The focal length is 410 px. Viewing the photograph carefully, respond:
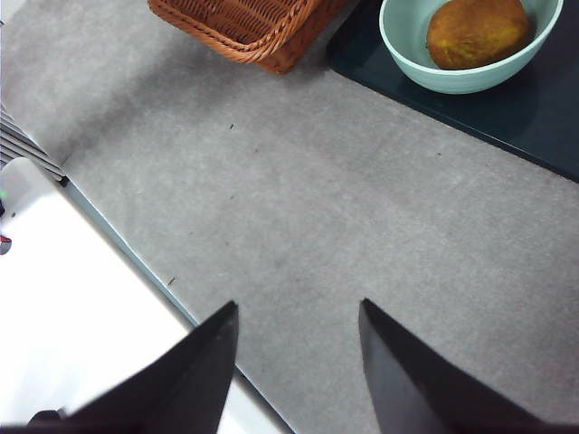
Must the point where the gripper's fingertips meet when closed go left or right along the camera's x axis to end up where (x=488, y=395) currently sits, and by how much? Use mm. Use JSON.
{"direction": "right", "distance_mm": 33}

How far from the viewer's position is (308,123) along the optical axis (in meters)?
0.371

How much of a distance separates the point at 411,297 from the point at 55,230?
14.55 inches

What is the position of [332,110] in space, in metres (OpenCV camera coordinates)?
(0.032, -0.095, 0.367)

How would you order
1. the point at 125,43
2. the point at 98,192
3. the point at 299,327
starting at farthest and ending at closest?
the point at 125,43, the point at 98,192, the point at 299,327

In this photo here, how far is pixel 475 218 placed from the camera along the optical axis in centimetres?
29.3

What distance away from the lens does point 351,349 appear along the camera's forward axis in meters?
0.290

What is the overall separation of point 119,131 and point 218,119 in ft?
0.408

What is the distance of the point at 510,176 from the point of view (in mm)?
295

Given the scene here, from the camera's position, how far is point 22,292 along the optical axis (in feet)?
1.375

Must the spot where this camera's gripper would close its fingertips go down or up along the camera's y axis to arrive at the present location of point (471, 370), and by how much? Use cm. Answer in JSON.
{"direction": "down", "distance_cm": 6.9}

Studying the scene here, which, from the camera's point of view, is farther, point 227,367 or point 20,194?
point 20,194

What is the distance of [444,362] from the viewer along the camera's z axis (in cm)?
8.5

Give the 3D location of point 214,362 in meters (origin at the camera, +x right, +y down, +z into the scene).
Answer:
(-0.019, 0.035, 0.096)

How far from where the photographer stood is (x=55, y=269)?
41.4 cm

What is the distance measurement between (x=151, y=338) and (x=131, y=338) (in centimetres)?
2.1

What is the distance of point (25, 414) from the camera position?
364mm

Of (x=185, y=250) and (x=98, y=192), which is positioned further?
(x=98, y=192)

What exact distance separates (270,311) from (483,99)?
0.770 ft

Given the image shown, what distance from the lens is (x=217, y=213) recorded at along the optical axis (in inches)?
14.58

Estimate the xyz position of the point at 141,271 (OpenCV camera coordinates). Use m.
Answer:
(-0.144, 0.052, 0.379)

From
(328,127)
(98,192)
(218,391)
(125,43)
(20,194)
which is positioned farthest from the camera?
(125,43)

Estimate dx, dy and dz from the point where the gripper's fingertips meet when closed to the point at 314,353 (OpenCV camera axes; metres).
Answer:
(0.012, 0.071, 0.174)

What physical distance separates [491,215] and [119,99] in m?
0.411

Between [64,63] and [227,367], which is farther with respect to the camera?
[64,63]

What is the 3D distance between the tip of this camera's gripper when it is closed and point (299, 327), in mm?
193

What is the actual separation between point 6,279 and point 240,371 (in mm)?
294
